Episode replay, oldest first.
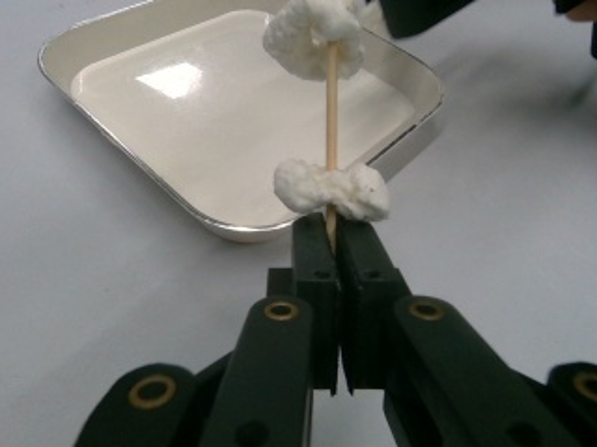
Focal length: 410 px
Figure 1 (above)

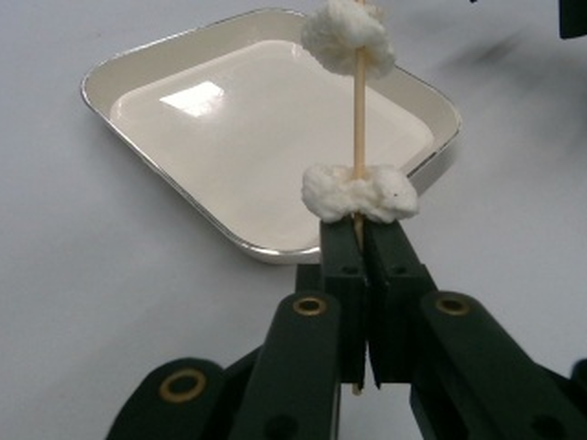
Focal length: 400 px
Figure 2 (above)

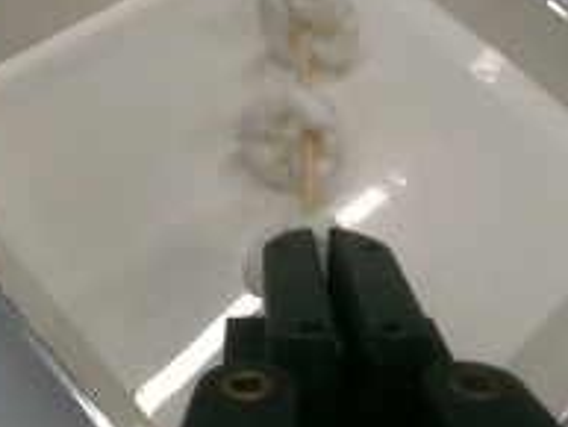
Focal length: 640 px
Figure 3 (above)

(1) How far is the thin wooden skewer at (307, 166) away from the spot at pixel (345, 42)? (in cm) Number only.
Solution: 4.3
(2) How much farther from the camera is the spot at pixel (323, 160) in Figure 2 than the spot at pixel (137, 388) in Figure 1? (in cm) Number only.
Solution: 14.5
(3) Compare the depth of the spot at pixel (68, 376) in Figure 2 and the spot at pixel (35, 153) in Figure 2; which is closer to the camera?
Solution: spot at pixel (68, 376) in Figure 2
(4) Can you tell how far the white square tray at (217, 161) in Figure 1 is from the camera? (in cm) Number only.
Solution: 17.5
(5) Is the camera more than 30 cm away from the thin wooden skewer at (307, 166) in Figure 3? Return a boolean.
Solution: false
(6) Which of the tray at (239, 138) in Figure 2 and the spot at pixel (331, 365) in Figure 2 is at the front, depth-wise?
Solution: spot at pixel (331, 365) in Figure 2
